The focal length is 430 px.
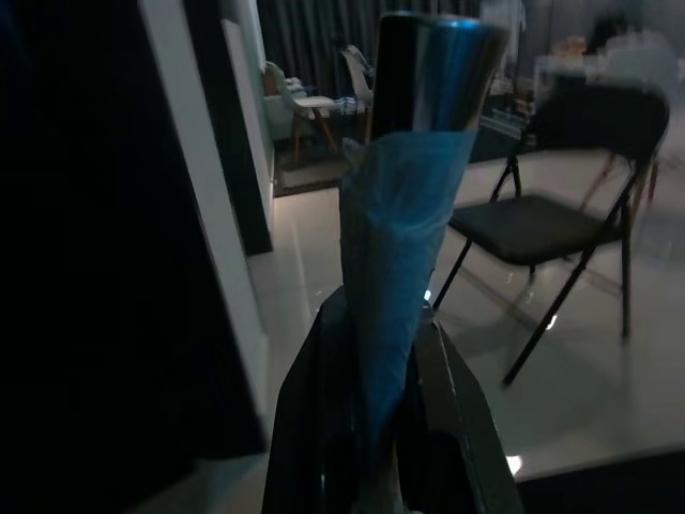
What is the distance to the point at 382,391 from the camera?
0.220 feet

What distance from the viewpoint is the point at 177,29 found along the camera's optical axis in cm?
87.6

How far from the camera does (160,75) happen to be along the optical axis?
702mm

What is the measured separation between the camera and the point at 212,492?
992mm

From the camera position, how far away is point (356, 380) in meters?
0.068

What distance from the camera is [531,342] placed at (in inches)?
44.13

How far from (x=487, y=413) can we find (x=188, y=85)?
982 millimetres

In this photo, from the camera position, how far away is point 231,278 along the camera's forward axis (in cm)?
99.0

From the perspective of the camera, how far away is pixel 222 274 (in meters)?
0.897

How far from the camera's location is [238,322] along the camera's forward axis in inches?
38.20

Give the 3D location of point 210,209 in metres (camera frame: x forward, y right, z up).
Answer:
(0.903, -0.274, 0.105)

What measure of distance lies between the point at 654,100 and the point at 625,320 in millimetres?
601

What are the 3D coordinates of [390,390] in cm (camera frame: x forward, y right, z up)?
(6.7, 0.8, -2.1)

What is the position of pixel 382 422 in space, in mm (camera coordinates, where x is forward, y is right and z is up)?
(70, 7, -27)
